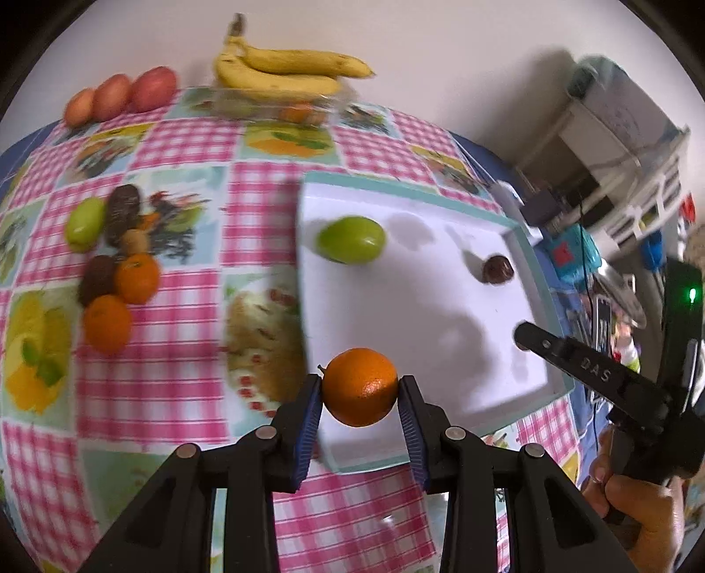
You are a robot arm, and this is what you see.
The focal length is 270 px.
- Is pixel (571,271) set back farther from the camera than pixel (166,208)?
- Yes
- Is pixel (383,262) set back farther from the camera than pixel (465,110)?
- No
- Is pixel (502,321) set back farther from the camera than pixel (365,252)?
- Yes
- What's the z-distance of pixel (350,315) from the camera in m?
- 0.200 m
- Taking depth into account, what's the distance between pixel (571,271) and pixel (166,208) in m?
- 0.558 m
